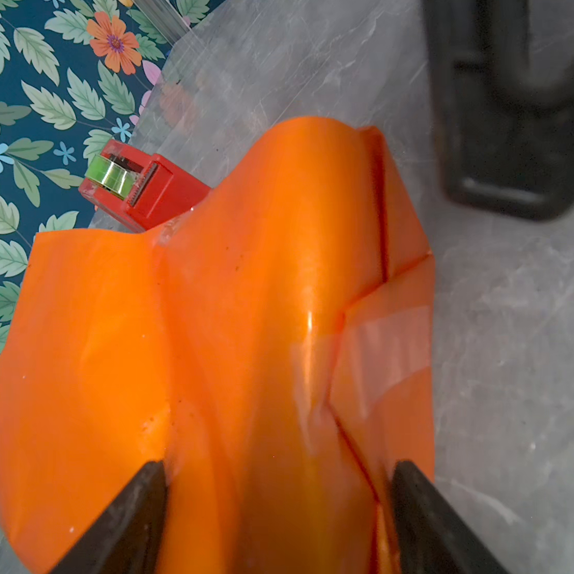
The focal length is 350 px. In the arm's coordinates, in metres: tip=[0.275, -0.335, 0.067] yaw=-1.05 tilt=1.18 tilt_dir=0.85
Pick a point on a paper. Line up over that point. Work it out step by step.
Paper: at (234, 319)
Going straight down, the gripper lands at: (278, 484)
Offset right in the image ≈ 0.009 m, ignoring height (the point only appears left of the landing spot because of the viewpoint)
Offset up in the image ≈ 0.032 m
Image right, in the arm's axes = (cos(yaw), sin(yaw)) = (cos(-1.05), sin(-1.05)) = (0.498, -0.867)
Image up, in the arm's axes = (-sin(yaw), cos(yaw)) = (0.867, 0.498)
Move = offset right * image right + offset up * image up = 0.009 * (0.498, -0.867) + 0.032 * (0.867, 0.498) = (0.032, 0.008) m
New position = tip + move = (0.275, -0.335) + (0.032, 0.008) = (0.307, -0.327) m
Distance to move = sqrt(0.032^2 + 0.008^2) = 0.033 m
Lined up to begin with (within 0.02 m)? 0.033 >= 0.02, so no
